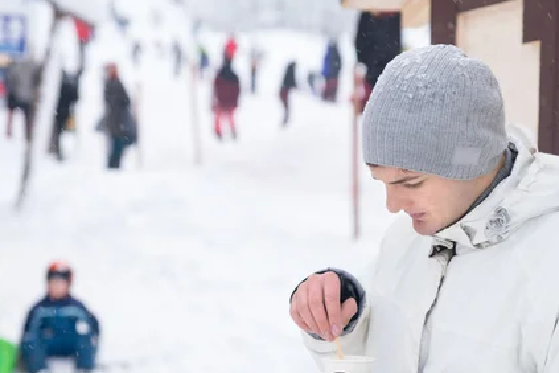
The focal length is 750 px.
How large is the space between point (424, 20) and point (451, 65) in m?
4.25

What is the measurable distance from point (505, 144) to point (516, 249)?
0.75 ft

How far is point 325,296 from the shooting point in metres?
1.67

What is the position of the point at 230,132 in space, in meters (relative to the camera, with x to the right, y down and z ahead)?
(-1.07, -1.17, 16.60)

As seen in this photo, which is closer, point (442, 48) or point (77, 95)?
point (442, 48)

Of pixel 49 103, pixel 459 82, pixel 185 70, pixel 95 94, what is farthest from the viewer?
pixel 185 70

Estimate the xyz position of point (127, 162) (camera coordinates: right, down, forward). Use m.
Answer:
(-2.84, -0.45, 14.23)

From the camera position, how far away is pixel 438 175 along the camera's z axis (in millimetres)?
1512

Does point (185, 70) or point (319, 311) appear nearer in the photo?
point (319, 311)

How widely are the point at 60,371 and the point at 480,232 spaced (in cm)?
488

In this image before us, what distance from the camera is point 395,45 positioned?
8.44m

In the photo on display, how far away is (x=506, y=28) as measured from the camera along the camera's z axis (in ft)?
12.0

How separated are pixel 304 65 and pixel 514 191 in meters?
30.8

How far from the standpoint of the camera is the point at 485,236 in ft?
4.87

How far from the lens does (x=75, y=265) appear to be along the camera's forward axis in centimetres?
886

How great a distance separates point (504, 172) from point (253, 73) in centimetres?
2125

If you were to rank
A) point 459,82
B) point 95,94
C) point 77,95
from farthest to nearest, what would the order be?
point 95,94 > point 77,95 > point 459,82

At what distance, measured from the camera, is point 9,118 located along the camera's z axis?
15479 millimetres

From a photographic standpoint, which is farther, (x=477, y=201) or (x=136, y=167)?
(x=136, y=167)

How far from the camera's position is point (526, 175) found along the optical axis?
151cm

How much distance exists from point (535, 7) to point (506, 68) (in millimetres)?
397

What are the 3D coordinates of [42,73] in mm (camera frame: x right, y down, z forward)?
(-3341, -1593, 10874)

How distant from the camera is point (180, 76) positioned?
2621 centimetres
